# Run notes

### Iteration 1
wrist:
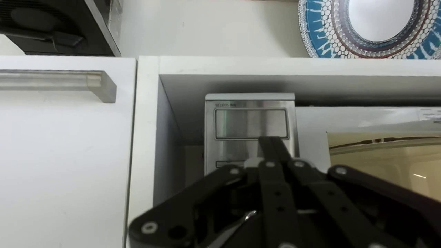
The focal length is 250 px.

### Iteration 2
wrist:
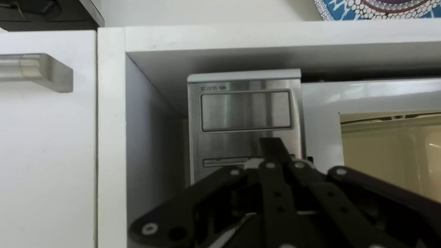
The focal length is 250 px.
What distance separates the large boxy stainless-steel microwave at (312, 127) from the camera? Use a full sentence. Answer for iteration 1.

Looking through the camera, the large boxy stainless-steel microwave at (312, 127) is about 27 centimeters away.

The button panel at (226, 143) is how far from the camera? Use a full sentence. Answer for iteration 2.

The distance between the lens and the button panel at (226, 143) is 18 centimeters.

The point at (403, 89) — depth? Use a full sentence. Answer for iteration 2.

The point at (403, 89) is at a depth of 23 centimeters.

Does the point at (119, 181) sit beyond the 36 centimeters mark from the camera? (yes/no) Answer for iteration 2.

No.

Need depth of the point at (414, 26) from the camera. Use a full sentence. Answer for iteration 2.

Along the camera's viewing axis, the point at (414, 26) is 19 centimeters out.

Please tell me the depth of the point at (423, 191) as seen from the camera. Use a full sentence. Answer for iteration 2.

From where the picture was taken, the point at (423, 191) is about 49 centimeters away.

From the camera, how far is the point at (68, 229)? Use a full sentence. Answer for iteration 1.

By my estimate, the point at (68, 229) is 19 centimeters from the camera.

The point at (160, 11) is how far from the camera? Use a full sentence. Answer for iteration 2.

The point at (160, 11) appears at a camera distance of 56 centimeters.

